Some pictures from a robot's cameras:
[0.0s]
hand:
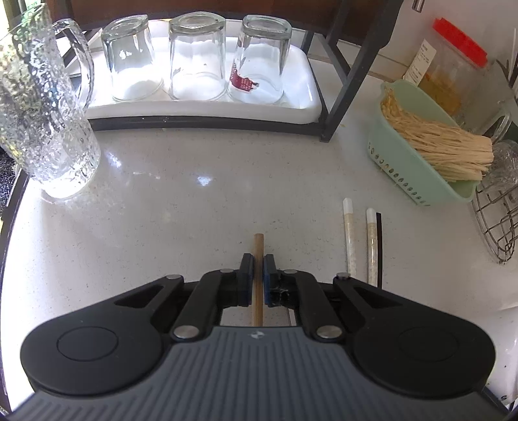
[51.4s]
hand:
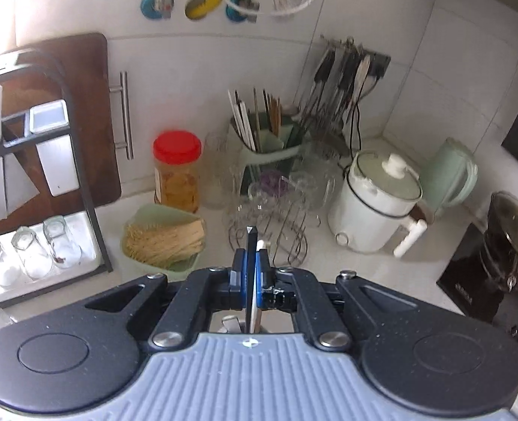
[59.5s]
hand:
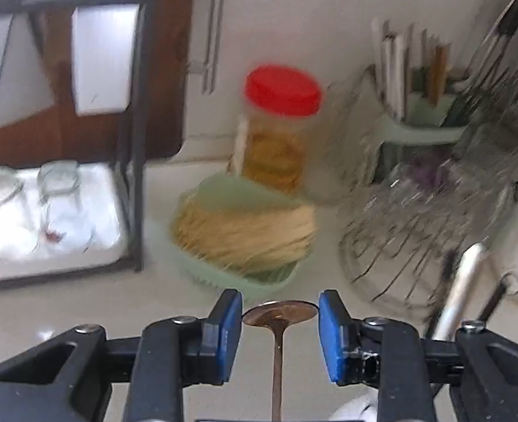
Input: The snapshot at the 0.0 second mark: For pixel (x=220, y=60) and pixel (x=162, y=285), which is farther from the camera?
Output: Pixel (x=220, y=60)
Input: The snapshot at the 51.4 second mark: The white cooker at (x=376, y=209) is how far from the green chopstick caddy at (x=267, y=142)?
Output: 10.7 in
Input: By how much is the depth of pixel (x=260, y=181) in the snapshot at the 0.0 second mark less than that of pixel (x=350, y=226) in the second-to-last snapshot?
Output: 15.3 in
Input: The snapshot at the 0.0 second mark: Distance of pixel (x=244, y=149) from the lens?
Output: 8.4 in
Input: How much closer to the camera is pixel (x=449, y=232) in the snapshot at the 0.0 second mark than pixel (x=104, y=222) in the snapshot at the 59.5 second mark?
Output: 10.3 in
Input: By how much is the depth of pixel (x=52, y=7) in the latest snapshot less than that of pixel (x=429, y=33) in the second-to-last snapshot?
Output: 21.5 in
